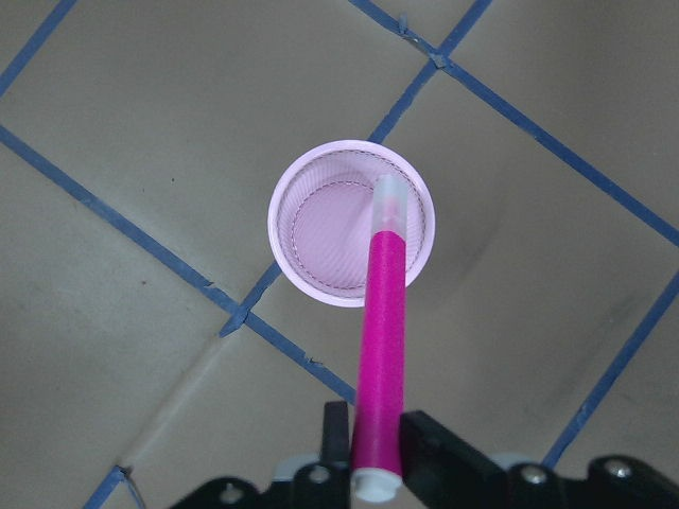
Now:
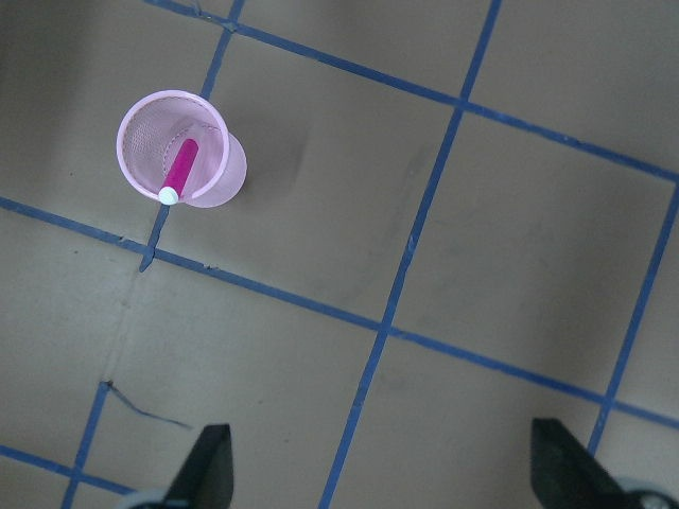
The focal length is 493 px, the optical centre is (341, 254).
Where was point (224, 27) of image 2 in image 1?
[430, 58]
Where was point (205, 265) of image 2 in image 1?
[307, 355]
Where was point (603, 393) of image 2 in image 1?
out of view
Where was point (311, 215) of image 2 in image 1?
[465, 335]
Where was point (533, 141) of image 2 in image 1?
out of view
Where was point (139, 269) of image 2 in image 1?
[219, 333]
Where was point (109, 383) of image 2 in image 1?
[127, 471]
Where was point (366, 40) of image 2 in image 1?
[604, 136]
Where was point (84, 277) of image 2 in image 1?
[143, 319]
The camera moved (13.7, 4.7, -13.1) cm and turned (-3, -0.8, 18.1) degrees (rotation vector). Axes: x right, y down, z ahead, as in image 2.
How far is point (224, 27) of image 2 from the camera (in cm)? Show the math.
Same point in image 1: (430, 58)
Lens distortion: small
Without the rotation = (430, 58) rotated by (3, 0.8, -18.1) degrees = (368, 8)
Disparity in x = 368 - 224 = 144 px
Pixels from centre = 368 - 341 = 27 px
Depth = (focal length * move right - pixels from centre * move ahead) / disparity = (493 * 13.7 - 27 * (-13.1)) / 144 = (6754.1 - (-353.7)) / 144 = 7107.8 / 144 = 49.4 cm
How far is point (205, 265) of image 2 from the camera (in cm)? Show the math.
Same point in image 1: (307, 355)
Lens distortion: small
Without the rotation = (307, 355) rotated by (3, 0.8, -18.1) degrees = (343, 333)
Disparity in x = 343 - 205 = 138 px
Pixels from centre = 343 - 341 = 2 px
Depth = (focal length * move right - pixels from centre * move ahead) / disparity = (493 * 13.7 - 2 * (-13.1)) / 138 = (6754.1 - (-26.2)) / 138 = 6780.3 / 138 = 49.1 cm
